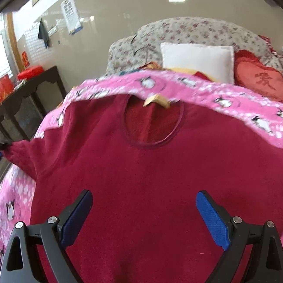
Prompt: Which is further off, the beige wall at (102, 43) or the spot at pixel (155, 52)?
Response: the beige wall at (102, 43)

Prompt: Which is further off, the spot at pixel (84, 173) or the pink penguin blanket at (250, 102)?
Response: the pink penguin blanket at (250, 102)

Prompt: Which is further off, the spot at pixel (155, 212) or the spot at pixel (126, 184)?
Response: the spot at pixel (126, 184)

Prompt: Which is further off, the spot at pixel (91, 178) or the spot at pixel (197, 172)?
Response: the spot at pixel (91, 178)

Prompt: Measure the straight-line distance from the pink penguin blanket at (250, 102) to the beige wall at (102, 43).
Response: 124.9 cm

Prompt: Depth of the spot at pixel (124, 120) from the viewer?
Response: 21.5 cm

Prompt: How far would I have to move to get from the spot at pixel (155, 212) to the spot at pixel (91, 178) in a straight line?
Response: 9.6 cm

